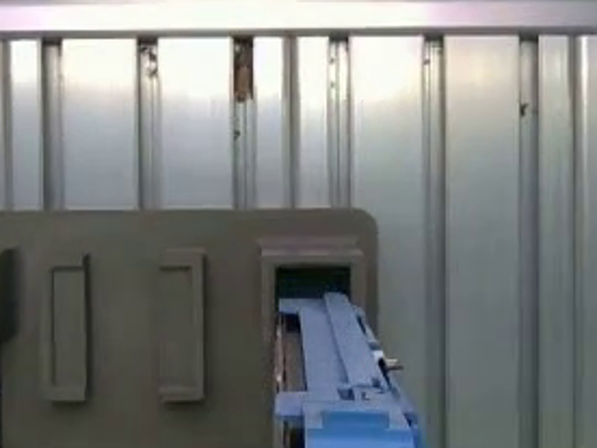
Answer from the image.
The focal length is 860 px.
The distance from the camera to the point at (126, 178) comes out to 35.9 cm.
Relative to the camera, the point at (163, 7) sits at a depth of 35.5 cm.
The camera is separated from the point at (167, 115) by 35.8 cm.
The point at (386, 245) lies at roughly 36.4 cm from the camera.
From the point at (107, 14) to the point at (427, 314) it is 18.4 cm.
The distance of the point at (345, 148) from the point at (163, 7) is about 9.6 cm.
